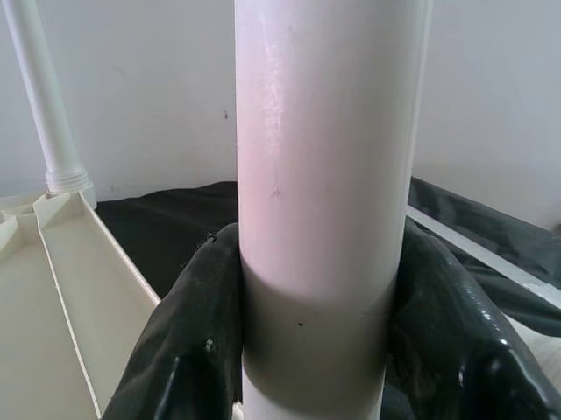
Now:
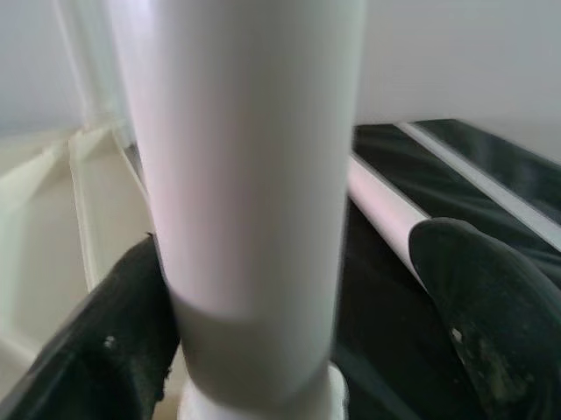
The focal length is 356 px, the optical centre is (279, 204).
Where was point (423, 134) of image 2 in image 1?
hidden
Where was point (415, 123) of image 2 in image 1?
hidden
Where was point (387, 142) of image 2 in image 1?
hidden
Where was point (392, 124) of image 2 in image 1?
hidden
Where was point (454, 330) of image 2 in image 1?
on the gripper
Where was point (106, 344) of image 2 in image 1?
on the gripper
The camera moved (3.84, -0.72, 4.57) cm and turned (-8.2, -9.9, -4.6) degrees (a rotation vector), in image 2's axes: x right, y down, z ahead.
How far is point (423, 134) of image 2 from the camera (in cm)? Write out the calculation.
Same point in image 1: hidden, so can't triangulate
Estimated depth ~ 53.5 cm
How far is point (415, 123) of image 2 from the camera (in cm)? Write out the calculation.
Same point in image 1: hidden, so can't triangulate
Estimated depth ~ 53.0 cm
